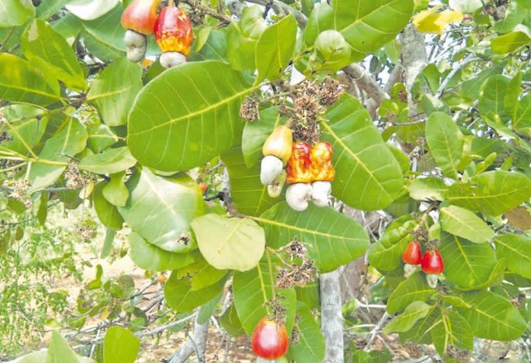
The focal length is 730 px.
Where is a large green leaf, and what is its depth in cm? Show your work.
Position in the image: (186, 116)
Endpoints: (133, 155), (241, 77)
Apparent span = sqrt((241 - 133)^2 + (155 - 77)^2) = 133 px
Physical span: about 16.5 cm
Depth = focal length * physical span / apparent span = 730 * 16.5 / 133 = 90.6 cm
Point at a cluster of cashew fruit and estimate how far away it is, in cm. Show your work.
Position in the image: (297, 170)
Endpoints: (267, 139), (328, 200)
Apparent span = sqrt((328 - 267)^2 + (200 - 139)^2) = 86 px
Physical span: about 10.7 cm
Depth = focal length * physical span / apparent span = 730 * 10.7 / 86 = 90.8 cm
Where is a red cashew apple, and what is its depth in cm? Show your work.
Position in the image: (173, 35)
Endpoints: (172, 5), (174, 66)
Apparent span = sqrt((174 - 172)^2 + (66 - 5)^2) = 61 px
Physical span: about 7.8 cm
Depth = focal length * physical span / apparent span = 730 * 7.8 / 61 = 93.3 cm
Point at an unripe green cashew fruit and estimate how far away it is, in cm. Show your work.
Position in the image: (333, 50)
Endpoints: (326, 30), (339, 69)
Apparent span = sqrt((339 - 326)^2 + (69 - 30)^2) = 41 px
Physical span: about 5.0 cm
Depth = focal length * physical span / apparent span = 730 * 5.0 / 41 = 89.0 cm
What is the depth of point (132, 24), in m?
0.94
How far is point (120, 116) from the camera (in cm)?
100.5
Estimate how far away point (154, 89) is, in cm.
86.6
